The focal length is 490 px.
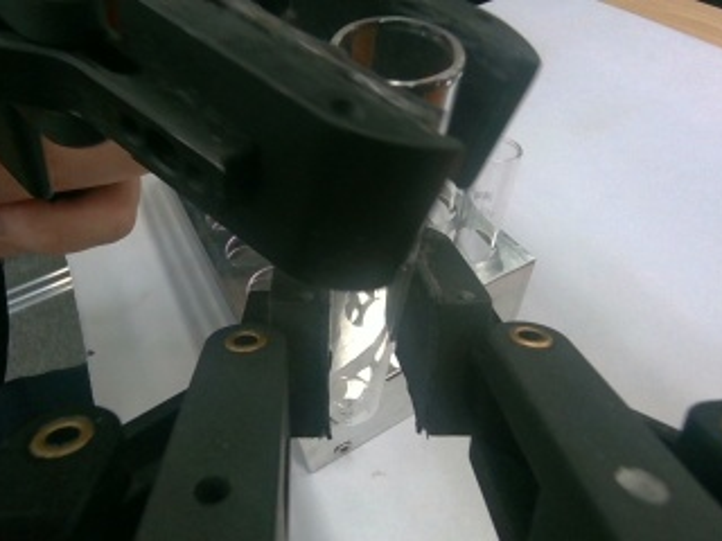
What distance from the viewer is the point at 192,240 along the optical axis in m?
0.296

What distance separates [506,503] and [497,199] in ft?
0.375

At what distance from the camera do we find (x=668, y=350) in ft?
0.762

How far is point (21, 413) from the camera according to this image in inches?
10.87

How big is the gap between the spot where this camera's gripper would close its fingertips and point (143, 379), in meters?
0.172

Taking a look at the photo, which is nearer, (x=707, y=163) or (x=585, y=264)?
(x=585, y=264)

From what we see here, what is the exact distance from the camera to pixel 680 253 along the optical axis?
26.8 centimetres

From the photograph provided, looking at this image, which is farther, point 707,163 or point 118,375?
point 707,163

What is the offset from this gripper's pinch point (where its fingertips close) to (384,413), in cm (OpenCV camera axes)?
(0.9, 5.0, 8.7)

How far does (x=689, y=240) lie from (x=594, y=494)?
0.895 feet

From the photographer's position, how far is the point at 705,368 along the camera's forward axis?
22.6 cm

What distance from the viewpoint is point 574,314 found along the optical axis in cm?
24.8

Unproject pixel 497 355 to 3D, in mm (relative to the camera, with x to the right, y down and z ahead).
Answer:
(20, 12, 73)

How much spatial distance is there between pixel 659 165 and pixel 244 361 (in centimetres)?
32.5

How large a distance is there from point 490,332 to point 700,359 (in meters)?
0.201

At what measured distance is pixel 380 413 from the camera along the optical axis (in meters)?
0.198

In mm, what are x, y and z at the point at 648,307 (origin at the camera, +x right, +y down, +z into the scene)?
(139, 18, 248)

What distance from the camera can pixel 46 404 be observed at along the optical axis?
0.284 meters

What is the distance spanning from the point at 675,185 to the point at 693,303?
8.7 centimetres

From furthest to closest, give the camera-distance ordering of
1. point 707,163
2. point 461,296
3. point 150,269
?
point 707,163 > point 150,269 > point 461,296

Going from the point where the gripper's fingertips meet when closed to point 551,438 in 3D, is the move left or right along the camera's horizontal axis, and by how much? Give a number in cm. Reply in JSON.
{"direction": "right", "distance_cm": 2.1}

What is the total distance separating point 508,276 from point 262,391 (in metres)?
0.133

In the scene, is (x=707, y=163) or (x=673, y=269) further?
(x=707, y=163)

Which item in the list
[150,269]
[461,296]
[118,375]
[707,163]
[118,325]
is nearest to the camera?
[461,296]

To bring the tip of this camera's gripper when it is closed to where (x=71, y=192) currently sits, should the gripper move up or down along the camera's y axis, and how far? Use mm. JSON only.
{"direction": "up", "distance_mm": 30}

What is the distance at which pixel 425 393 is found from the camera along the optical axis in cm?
8.5

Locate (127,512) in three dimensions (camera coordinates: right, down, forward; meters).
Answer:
(-0.029, 0.030, 0.059)
